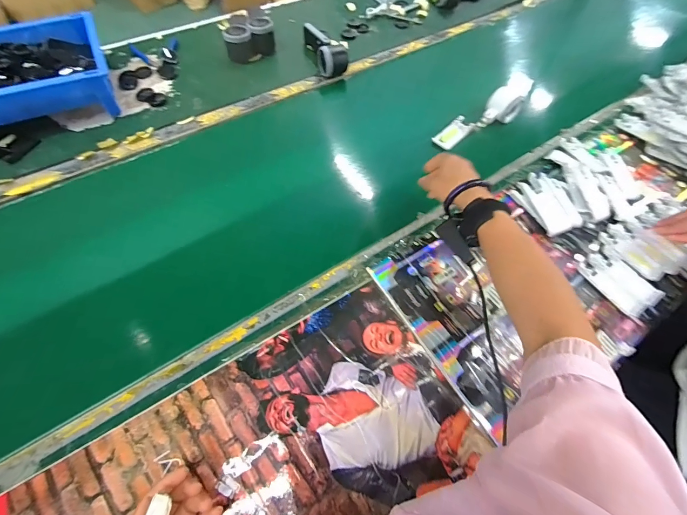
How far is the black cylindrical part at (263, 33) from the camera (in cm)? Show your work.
Endpoints: (258, 15), (266, 56)
True span ≈ 9.4 cm
Span in the image = √((266 - 258)² + (56 - 15)²) = 42 px
Focal length ≈ 330 px
Depth = focal length · true span / span in the image = 330 · 9.4 / 42 = 73.9 cm
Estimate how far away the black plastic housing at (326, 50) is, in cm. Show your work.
Endpoints: (307, 22), (335, 77)
True span ≈ 14.2 cm
Span in the image = √((335 - 307)² + (77 - 22)²) = 62 px
Depth = focal length · true span / span in the image = 330 · 14.2 / 62 = 75.6 cm
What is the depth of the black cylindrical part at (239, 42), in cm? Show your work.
Endpoints: (237, 24), (237, 63)
True span ≈ 8.7 cm
Span in the image = 63 - 24 = 39 px
Depth = focal length · true span / span in the image = 330 · 8.7 / 39 = 73.6 cm
